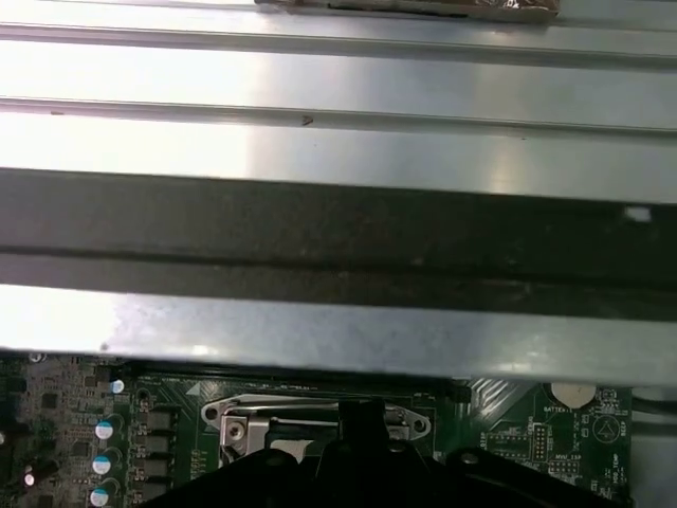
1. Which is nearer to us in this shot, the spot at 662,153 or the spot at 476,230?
the spot at 476,230
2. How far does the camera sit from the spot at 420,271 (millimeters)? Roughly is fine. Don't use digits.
forty-two millimetres
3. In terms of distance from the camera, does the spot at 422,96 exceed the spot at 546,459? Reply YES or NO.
YES
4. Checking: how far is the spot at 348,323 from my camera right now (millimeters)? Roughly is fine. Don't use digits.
forty-two millimetres
